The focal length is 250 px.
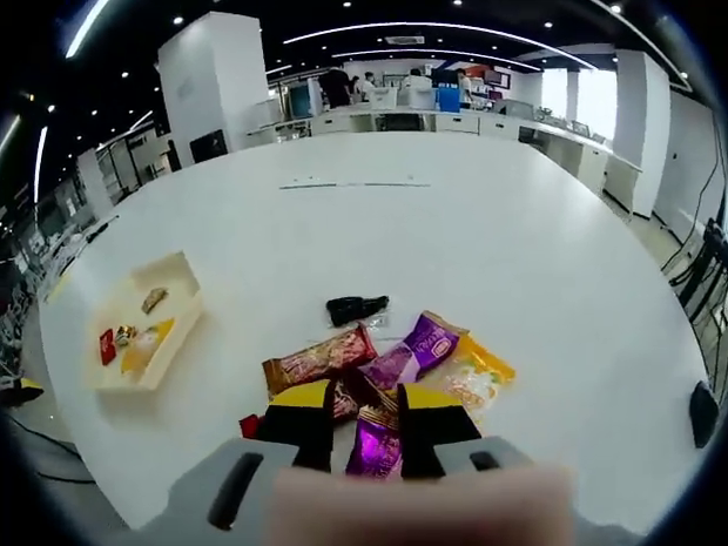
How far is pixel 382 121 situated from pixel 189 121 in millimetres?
2517

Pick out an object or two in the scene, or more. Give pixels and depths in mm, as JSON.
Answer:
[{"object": "brown-red bar", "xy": [316, 358], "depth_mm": 163}, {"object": "yellow packet", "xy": [484, 376], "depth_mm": 139}, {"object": "beige tray", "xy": [172, 276], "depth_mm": 258}, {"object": "white table", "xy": [463, 223], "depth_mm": 301}, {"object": "purple packet", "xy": [375, 444], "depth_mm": 106}, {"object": "small red wrapper", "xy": [248, 425], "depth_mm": 130}]

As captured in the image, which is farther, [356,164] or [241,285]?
[356,164]

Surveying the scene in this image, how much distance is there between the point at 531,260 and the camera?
0.774 ft

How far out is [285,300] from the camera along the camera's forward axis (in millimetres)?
227

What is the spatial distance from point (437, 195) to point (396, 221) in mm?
107

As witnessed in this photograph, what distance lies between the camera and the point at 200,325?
0.684 feet

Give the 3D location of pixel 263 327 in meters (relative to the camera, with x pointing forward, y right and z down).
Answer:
(0.204, -0.089, 0.048)

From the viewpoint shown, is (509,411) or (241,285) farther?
(241,285)

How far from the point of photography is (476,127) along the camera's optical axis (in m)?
1.759

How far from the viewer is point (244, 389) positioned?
158 millimetres

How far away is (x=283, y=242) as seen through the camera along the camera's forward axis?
305 millimetres

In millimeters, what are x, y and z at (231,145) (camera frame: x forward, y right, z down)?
(2299, -1527, -1478)

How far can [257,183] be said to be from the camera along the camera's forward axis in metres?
0.520

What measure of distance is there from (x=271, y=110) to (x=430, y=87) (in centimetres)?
162.6

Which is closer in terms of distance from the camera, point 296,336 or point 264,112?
point 296,336

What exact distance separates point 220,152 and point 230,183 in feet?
7.611

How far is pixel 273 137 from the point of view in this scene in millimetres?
2897
